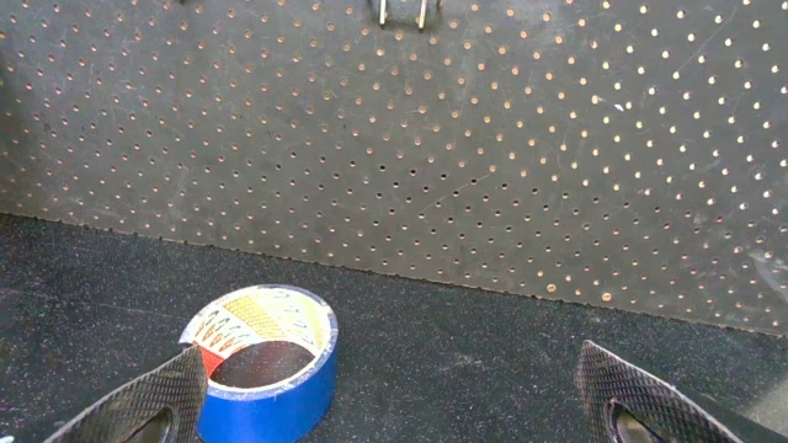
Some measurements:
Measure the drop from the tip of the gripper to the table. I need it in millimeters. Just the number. 158
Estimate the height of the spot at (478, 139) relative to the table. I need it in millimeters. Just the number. 137
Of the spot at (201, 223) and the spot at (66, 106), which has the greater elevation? spot at (66, 106)
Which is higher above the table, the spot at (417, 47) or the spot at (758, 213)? spot at (417, 47)
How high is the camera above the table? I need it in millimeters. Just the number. 235
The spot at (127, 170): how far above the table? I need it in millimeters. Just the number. 65
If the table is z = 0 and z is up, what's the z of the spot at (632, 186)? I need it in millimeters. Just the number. 118
